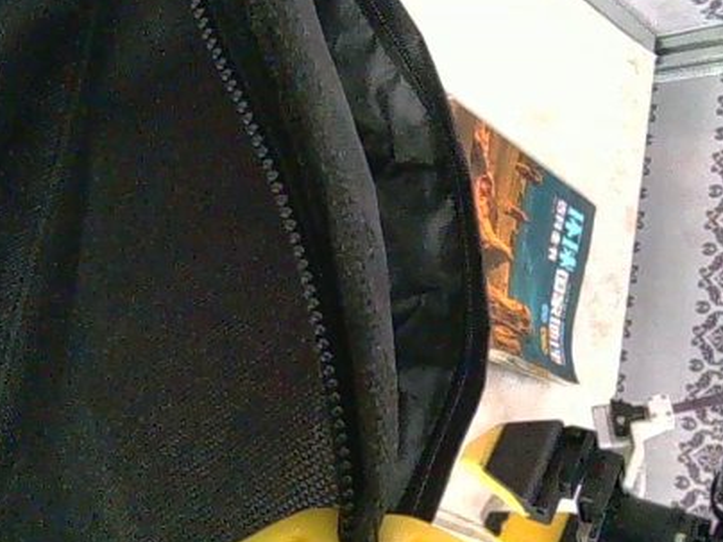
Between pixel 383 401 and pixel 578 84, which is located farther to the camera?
pixel 578 84

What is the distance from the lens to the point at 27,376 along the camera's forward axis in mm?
197

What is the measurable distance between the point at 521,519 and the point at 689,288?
38.2 centimetres

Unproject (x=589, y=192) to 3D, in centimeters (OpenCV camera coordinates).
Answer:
(20.2, -6.9, 62.9)

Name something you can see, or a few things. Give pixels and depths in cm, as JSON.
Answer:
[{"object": "orange book", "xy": [527, 265], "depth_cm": 54.8}]

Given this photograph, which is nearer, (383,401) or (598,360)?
(383,401)

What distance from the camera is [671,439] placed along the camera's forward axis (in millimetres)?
715

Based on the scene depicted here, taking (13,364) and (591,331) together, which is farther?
(591,331)

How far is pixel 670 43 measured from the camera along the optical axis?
2.449 ft

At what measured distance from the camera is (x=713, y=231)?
28.24 inches

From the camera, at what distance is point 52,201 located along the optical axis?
20.5 centimetres

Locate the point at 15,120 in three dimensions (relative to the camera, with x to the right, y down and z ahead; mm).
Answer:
(-105, -45, 212)

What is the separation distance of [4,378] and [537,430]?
1.141 feet

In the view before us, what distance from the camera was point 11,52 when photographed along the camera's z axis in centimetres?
21.3

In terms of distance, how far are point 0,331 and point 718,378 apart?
67.8cm

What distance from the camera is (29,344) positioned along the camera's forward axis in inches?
7.82

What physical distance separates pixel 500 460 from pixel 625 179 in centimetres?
34.3

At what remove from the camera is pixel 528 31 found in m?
0.55
